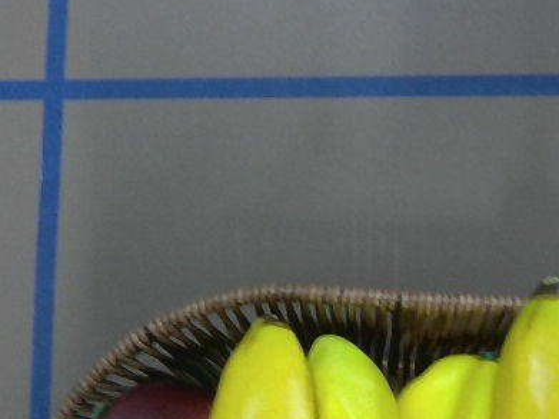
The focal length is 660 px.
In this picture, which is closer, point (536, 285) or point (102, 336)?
point (536, 285)

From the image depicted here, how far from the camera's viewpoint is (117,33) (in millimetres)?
328

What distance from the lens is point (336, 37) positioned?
1.020 feet

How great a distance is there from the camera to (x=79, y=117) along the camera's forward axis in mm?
331

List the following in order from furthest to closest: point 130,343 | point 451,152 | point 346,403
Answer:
point 451,152, point 130,343, point 346,403

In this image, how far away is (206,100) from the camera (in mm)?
321

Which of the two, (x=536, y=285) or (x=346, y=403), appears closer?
(x=346, y=403)

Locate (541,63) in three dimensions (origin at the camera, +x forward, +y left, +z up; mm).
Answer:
(295, -120, 67)

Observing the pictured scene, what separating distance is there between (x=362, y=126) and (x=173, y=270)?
11.3 centimetres

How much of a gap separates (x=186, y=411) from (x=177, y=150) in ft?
0.404

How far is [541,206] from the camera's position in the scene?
0.962 ft

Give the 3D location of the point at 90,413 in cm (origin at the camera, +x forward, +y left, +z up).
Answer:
(28.7, 7.9, -8.7)

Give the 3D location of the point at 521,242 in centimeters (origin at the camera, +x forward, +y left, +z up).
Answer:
(29.5, -11.1, -1.5)

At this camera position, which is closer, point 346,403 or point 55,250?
point 346,403

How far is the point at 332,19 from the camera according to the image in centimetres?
31.1

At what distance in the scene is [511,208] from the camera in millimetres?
296

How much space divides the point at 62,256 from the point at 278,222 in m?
0.108

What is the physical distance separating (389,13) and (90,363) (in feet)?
0.723

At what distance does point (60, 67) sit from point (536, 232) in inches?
9.52

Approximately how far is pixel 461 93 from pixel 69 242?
0.660 ft

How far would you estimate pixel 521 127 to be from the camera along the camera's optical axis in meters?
0.296

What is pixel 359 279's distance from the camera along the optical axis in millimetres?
307

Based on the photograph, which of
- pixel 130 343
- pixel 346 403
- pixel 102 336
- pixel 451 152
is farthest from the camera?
pixel 102 336
